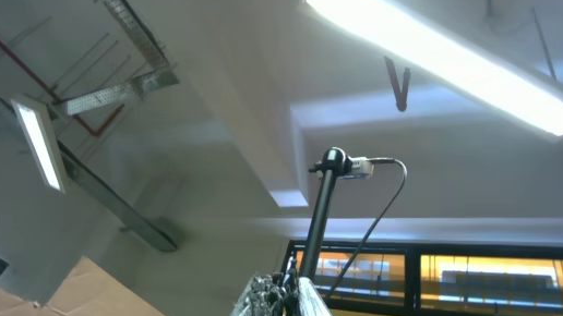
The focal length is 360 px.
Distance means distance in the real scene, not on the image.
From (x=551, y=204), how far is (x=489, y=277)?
807 millimetres

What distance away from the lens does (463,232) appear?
2892 mm

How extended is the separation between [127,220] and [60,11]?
221.1 cm

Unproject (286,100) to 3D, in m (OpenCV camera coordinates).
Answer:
(0.041, -0.460, 2.865)

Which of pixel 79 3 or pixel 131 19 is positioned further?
pixel 79 3

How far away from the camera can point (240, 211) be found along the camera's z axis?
12.522ft

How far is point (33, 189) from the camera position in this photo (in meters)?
3.825

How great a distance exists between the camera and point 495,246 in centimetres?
296.1

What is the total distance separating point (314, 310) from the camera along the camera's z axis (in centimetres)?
7.2

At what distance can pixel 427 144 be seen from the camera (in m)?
2.783

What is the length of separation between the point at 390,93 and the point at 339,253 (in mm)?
1794

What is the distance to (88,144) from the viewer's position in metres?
3.713

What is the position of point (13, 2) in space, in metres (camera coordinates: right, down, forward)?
(-2.325, -1.351, 3.111)

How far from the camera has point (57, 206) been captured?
4.022m

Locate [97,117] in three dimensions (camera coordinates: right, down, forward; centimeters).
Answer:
(-184.8, -41.2, 358.5)

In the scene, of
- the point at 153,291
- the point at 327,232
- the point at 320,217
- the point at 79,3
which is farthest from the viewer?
the point at 153,291

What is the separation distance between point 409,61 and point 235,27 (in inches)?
49.49

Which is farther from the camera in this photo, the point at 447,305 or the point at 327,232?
the point at 327,232

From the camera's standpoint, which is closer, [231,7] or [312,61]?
[231,7]

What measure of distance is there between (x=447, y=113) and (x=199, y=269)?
3033mm

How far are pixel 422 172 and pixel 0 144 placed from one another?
4104mm

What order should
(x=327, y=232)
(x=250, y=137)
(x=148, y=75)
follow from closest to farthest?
1. (x=148, y=75)
2. (x=250, y=137)
3. (x=327, y=232)

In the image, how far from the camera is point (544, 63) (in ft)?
6.877
